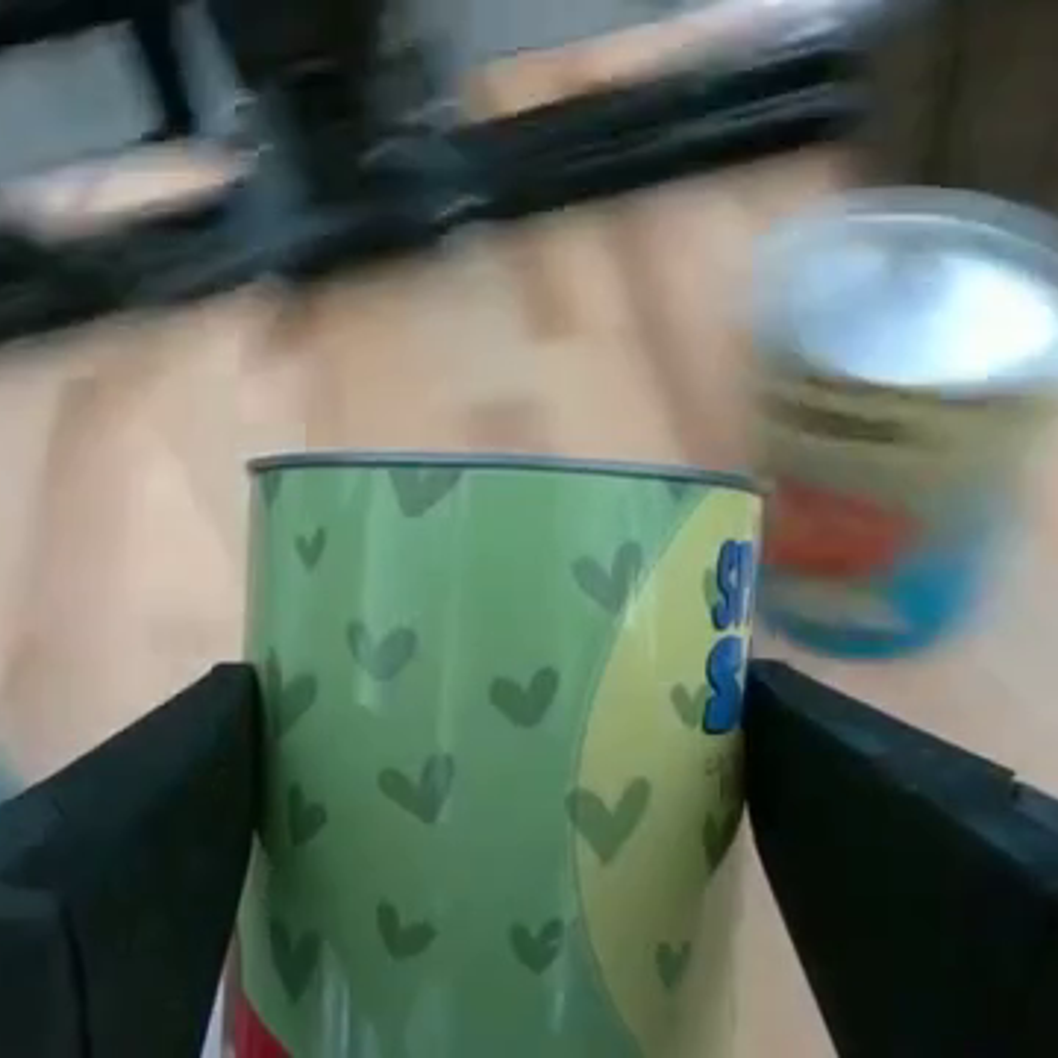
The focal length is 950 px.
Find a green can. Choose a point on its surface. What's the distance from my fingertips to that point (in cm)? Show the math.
Where the fingertips would meet: at (505, 695), depth ≈ 10.9 cm
Green can: at (495, 733), depth ≈ 8.6 cm
Forward = object depth - fingertip depth = 8.6 - 10.9 = -2.3 cm
Right of the fingertips ≈ -0.3 cm
Down from the fingertips ≈ -0.1 cm
Total distance = √(forward² + right² + down²) = √((-2.3)² + (-0.3)² + (-0.1)²) = 2.3 cm
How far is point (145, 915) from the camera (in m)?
0.072
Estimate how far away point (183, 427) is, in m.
0.451
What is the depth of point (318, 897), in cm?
9.1
